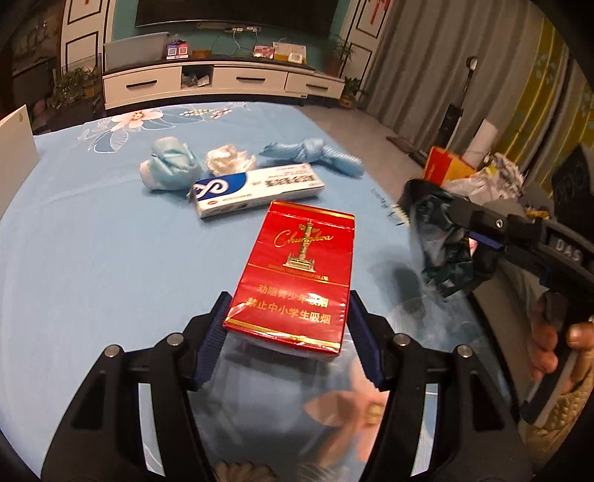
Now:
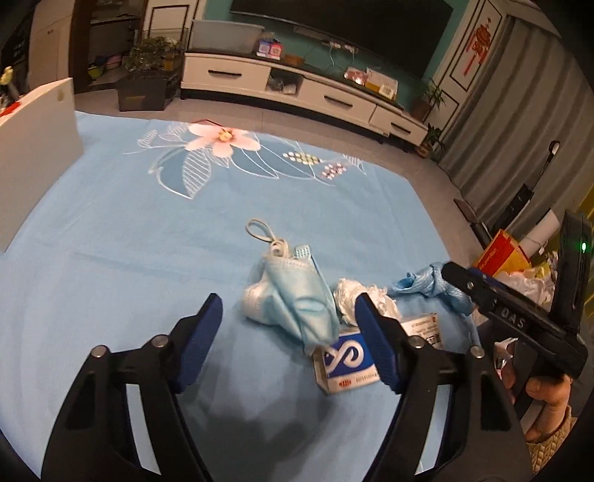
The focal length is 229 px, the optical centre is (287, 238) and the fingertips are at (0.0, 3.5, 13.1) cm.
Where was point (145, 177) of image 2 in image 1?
[85, 152]
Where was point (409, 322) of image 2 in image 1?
[271, 168]
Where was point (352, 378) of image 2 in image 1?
[218, 199]
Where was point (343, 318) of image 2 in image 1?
[212, 172]
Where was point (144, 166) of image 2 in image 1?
[84, 148]
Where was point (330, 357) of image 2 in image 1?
[200, 189]
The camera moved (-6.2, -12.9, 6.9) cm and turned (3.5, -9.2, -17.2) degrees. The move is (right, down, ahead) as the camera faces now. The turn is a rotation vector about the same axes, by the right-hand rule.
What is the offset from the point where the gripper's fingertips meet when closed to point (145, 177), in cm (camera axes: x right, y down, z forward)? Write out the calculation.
Same point in image 1: (85, 152)
Lens distortion: too large to triangulate
Estimated depth ~ 21.4 cm
Right of the camera ~ -15.9 cm
Down from the camera ~ -6.9 cm
From the fingertips = (right, down, depth) - fingertips = (-15.9, -6.9, 21.4) - (0.0, 3.5, 13.1) = (-15.9, -10.4, 8.3) cm
Would closing now pinch that exact spot? no
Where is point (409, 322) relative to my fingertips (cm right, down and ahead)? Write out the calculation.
Same point in image 1: (271, 168)
Lens distortion: too large to triangulate
Estimated depth ~ 16.7 cm
Right of the camera ~ 10.5 cm
Down from the camera ~ 7.3 cm
From the fingertips = (right, down, depth) - fingertips = (10.5, 7.3, 16.7) - (0.0, 3.5, 13.1) = (10.5, 3.8, 3.6) cm
Would closing now pinch that exact spot? no
